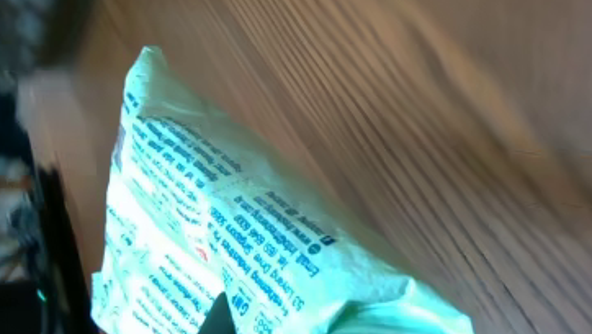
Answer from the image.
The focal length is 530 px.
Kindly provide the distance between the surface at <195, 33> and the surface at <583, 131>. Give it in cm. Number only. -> 24.0
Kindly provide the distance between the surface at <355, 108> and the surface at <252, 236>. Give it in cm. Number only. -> 14.7
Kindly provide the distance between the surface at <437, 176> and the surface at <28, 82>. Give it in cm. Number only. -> 59.2
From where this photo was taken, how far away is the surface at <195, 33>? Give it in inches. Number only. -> 13.1
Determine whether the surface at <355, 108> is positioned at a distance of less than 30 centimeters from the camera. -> Yep.
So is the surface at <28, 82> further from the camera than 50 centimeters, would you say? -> Yep.
